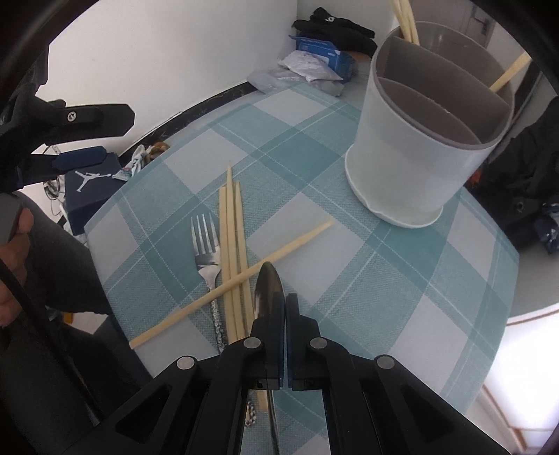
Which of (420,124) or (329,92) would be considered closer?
(420,124)

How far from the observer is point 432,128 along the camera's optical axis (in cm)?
9.8

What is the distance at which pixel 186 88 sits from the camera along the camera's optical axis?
71.4 centimetres

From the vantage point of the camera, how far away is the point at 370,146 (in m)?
0.141

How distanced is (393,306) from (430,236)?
0.086 meters

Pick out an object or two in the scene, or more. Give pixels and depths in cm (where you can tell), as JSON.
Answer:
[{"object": "checked tablecloth", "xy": [384, 280], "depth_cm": 16.2}, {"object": "spoon", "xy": [266, 285]}, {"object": "white utensil holder", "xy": [416, 154], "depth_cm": 10.9}, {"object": "fork", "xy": [206, 242], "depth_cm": 17.1}]

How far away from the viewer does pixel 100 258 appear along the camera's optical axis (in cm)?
16.0

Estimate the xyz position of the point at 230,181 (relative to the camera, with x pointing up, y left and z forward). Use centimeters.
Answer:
(5.9, 5.2, 19.4)

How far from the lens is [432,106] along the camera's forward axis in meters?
0.094

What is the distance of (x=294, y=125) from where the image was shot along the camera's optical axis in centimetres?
23.4

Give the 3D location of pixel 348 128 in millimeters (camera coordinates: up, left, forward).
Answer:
(145, -80, 237)

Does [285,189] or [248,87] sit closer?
[285,189]

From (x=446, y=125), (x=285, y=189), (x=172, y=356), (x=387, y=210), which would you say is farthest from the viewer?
(x=285, y=189)

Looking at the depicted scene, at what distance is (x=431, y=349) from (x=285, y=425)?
0.432 feet

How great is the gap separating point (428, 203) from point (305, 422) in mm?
191

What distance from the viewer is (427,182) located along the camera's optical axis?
4.82 inches

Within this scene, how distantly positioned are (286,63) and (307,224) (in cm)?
117.3

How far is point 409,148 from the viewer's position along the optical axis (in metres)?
0.110
